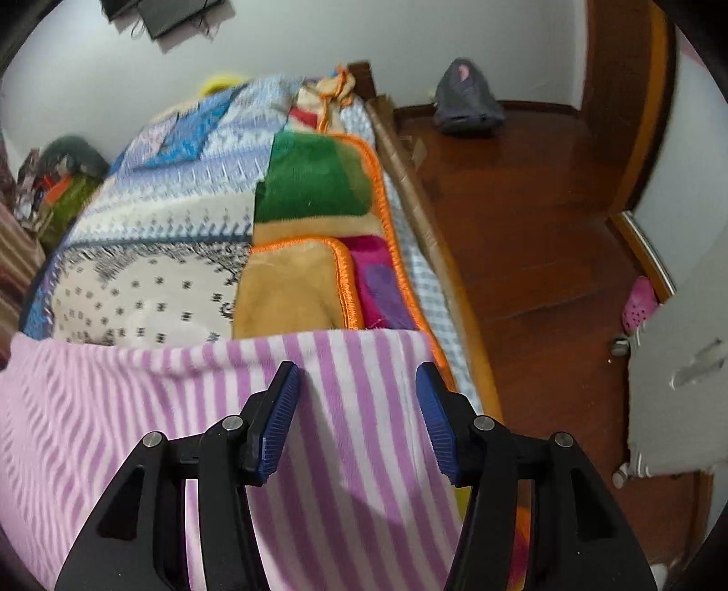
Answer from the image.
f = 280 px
(1) Which is at a greater distance from the camera, the surface at <164, 408> or the grey bag located at <464, 98>?
Solution: Of the surface at <164, 408> and the grey bag located at <464, 98>, the camera is farther from the grey bag located at <464, 98>.
(2) Where along the depth axis is the pants located at <137, 409>, counting from the camera? (Unit: inches)
Solution: From the lens, the pants located at <137, 409> is about 4.8 inches away.
(3) I'd like the distance from the camera to the surface at <184, 342>. (Unit: inches)
Solution: The range from the camera to the surface at <184, 342> is 5.7 inches.
(4) Depth reading at the surface at <408, 373>? (Unit: inches)
Solution: The z-distance from the camera to the surface at <408, 373> is 5.3 inches.
(5) Need depth of the surface at <459, 433> from the camera. (Unit: inches)
Solution: The camera sees the surface at <459, 433> at a depth of 2.9 inches.
